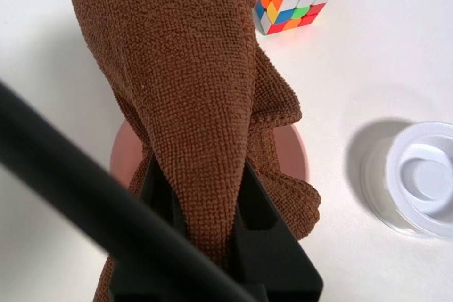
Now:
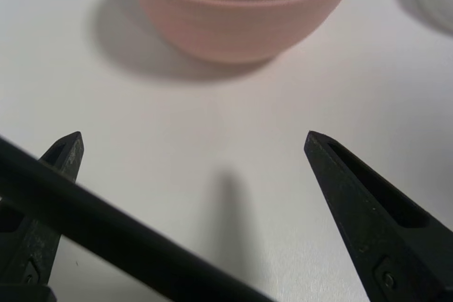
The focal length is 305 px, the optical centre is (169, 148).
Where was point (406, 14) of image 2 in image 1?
[345, 181]
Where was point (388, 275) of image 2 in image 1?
on the gripper
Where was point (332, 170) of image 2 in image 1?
on the gripper
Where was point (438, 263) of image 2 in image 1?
on the gripper
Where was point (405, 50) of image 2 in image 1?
[330, 220]
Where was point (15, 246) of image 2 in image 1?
on the gripper
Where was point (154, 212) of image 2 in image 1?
out of view
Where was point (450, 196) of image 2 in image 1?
out of view
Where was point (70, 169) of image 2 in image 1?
on the gripper
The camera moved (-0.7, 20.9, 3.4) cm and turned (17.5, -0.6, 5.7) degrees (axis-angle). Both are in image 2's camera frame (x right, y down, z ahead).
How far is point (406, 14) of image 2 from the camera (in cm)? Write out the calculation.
Same point in image 1: (345, 181)
Lens distortion: small
Corrected for the turn = (345, 181) rotated by (-17.5, 0.6, -5.7) degrees = (370, 262)
Disparity in y = 262 - 14 = 248 px
Pixels from centre = 262 - 148 = 114 px
Depth = (focal length * move down - pixels from centre * move ahead) / disparity = (305 * 20.9 - 114 * 3.4) / 248 = (6374.5 - 387.6) / 248 = 5986.9 / 248 = 24.1 cm
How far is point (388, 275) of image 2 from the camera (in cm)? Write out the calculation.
Same point in image 1: it moves with the camera, so can't triangulate
Estimated depth: about 7.7 cm
